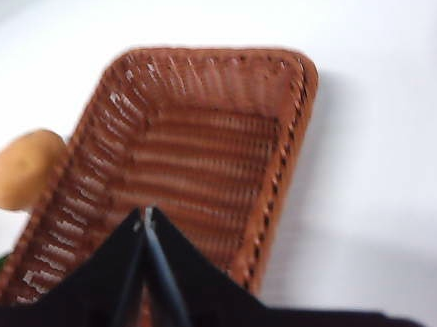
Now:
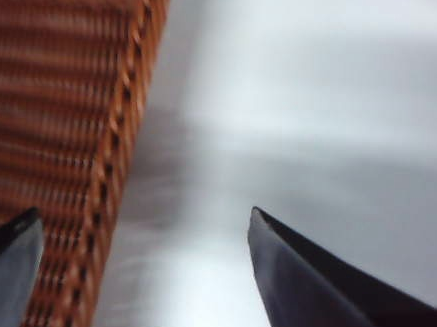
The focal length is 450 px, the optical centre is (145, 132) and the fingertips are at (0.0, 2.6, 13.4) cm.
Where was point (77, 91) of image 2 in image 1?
[231, 168]
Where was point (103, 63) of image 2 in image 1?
[252, 150]
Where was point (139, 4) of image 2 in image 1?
[291, 108]
